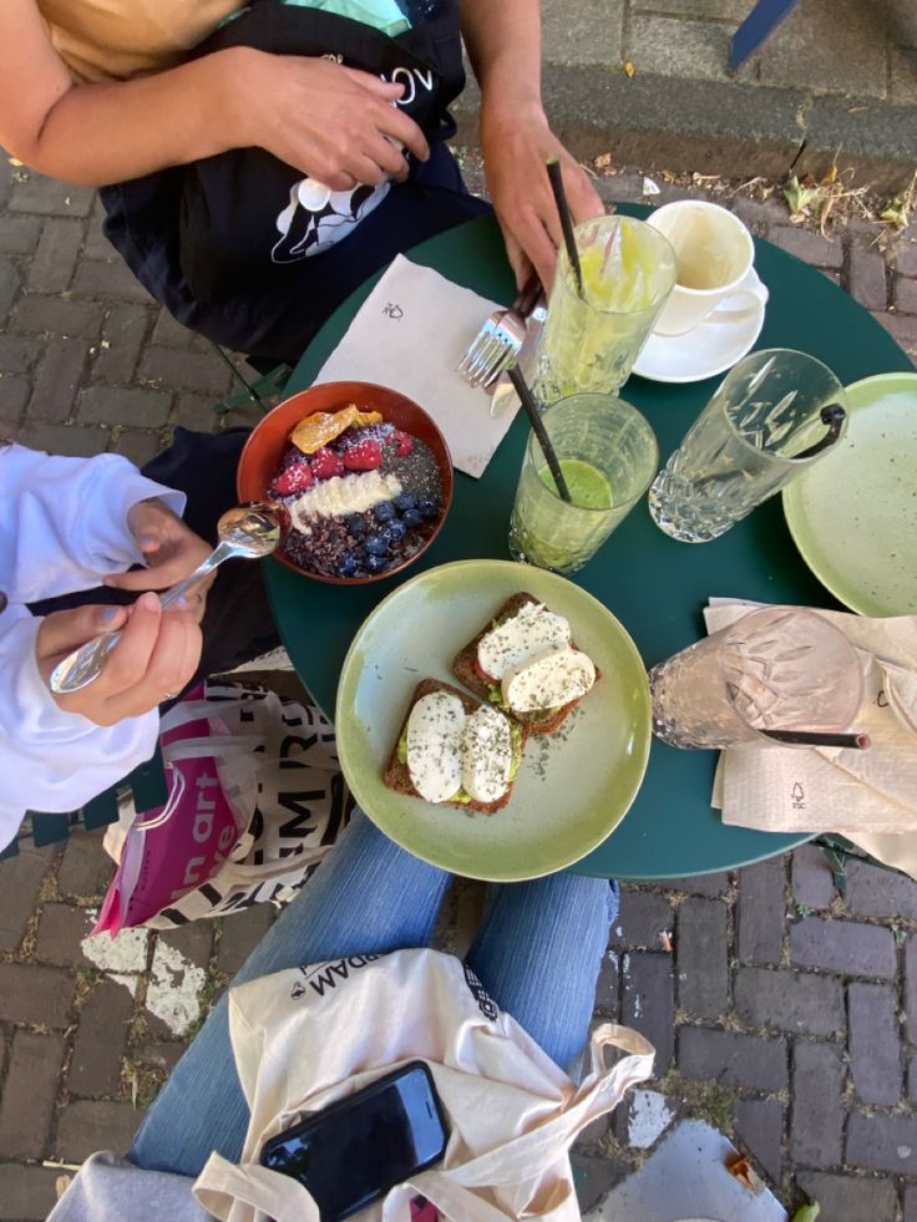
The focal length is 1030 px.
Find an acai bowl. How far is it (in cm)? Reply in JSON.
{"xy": [349, 480], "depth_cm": 72.2}
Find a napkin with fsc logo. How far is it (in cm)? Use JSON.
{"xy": [425, 355], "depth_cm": 79.2}
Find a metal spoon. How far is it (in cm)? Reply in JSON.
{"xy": [233, 542], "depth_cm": 71.9}
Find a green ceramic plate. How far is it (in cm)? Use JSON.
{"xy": [550, 767], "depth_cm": 69.5}
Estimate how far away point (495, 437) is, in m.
0.771
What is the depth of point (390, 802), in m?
0.686
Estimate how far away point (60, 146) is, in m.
0.806
